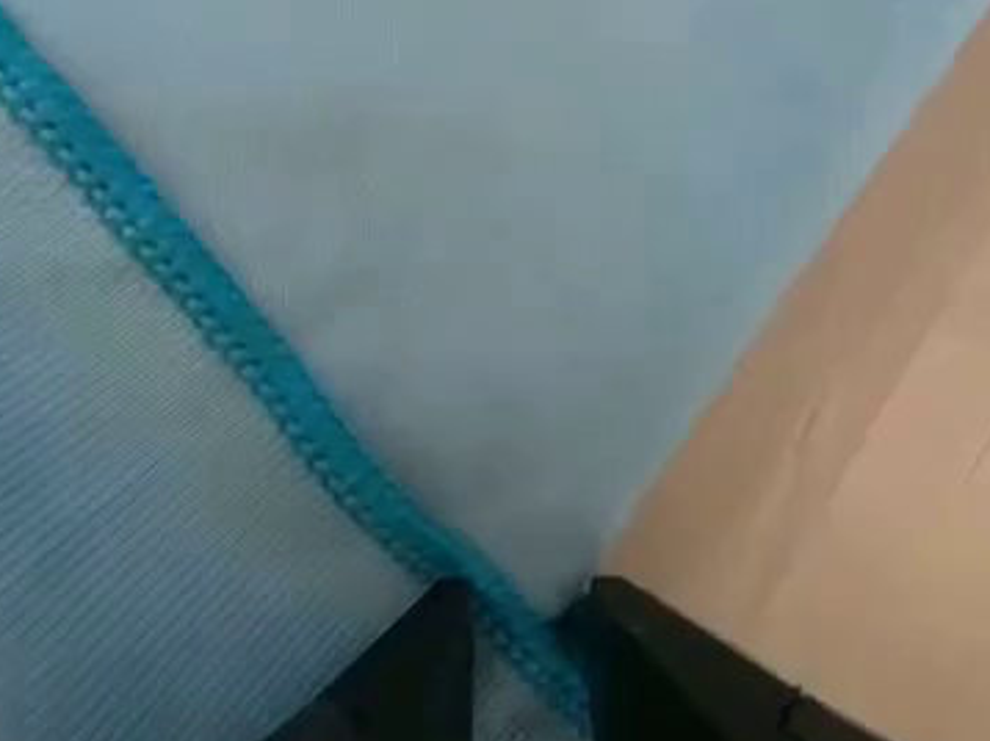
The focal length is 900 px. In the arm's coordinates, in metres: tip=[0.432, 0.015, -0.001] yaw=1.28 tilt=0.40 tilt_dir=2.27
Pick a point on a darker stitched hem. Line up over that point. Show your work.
Darker stitched hem: at (217, 308)
Spot straight below the gripper: (514, 615)
Offset right in the picture ≈ -0.035 m
Offset up in the picture ≈ 0.037 m
Picture right, in the arm's axes = (cos(yaw), sin(yaw)) = (cos(1.28), sin(1.28)) = (0.287, 0.958)
Picture up, in the arm's axes = (-sin(yaw), cos(yaw)) = (-0.958, 0.287)
Move = offset right × picture right + offset up × picture up = -0.035 × (0.287, 0.958) + 0.037 × (-0.958, 0.287) = (-0.045, -0.023) m
Target = tip + move = (0.432, 0.015) + (-0.045, -0.023) = (0.387, -0.008) m
Distance to move = √((-0.045)² + (-0.023)²) = 0.051 m
Lined up before moving (within 0.02 m)? 0.051 ≥ 0.02, so no
